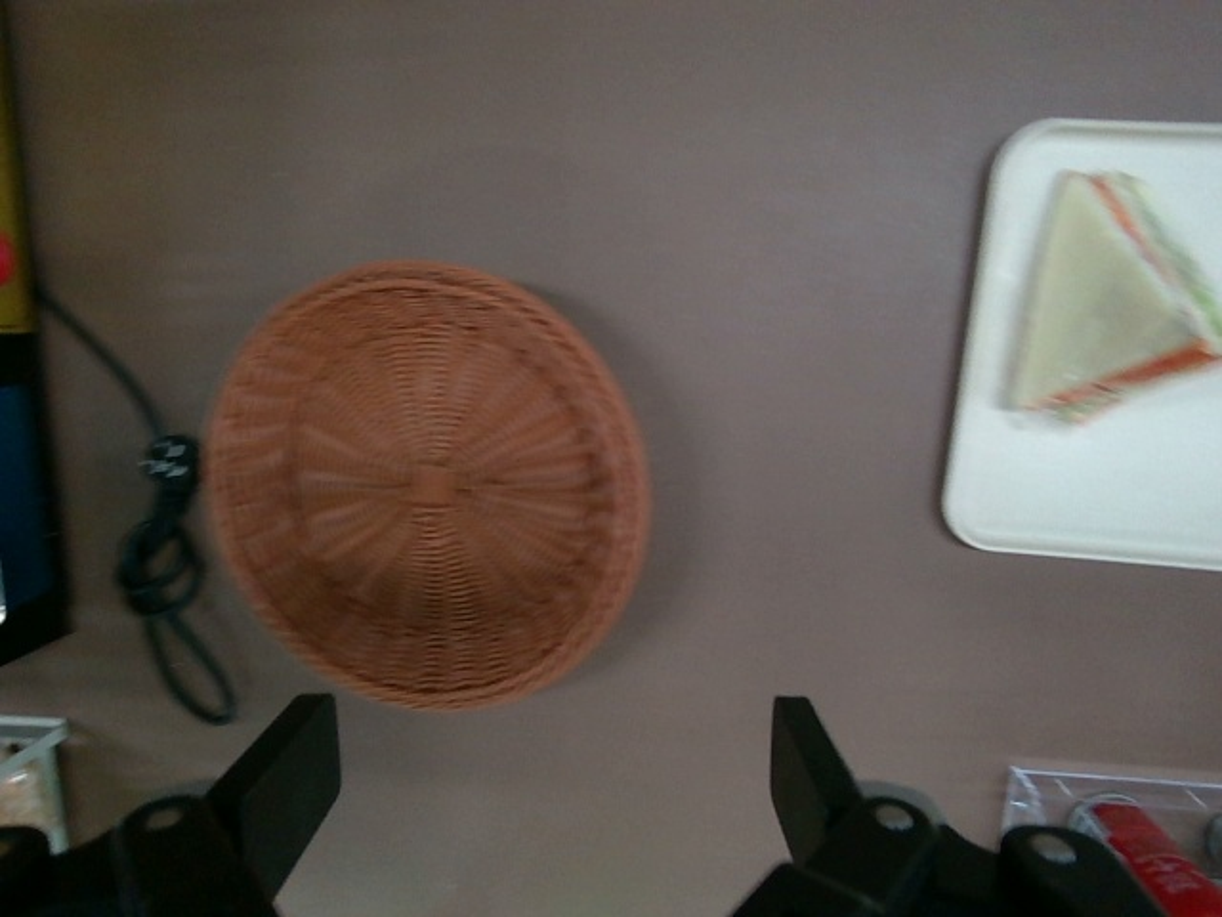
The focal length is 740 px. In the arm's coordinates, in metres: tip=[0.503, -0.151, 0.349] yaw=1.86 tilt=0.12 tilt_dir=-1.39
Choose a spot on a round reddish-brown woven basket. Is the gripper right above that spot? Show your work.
Round reddish-brown woven basket: at (426, 467)
Going straight down, the gripper lands at: (649, 479)
Offset right in the image ≈ -0.157 m
Offset up in the image ≈ 0.002 m
Image right, in the arm's axes = (cos(yaw), sin(yaw)) = (cos(1.86), sin(1.86)) = (-0.285, 0.958)
Image up, in the arm's axes = (-sin(yaw), cos(yaw)) = (-0.958, -0.285)
Move = offset right × image right + offset up × image up = -0.157 × (-0.285, 0.958) + 0.002 × (-0.958, -0.285) = (0.043, -0.151) m
Goal = tip + move = (0.503, -0.151) + (0.043, -0.151) = (0.546, -0.302) m
Distance to move = √(0.043² + (-0.151)²) = 0.157 m
Lined up (within 0.02 m)? 0.157 ≥ 0.02, so no
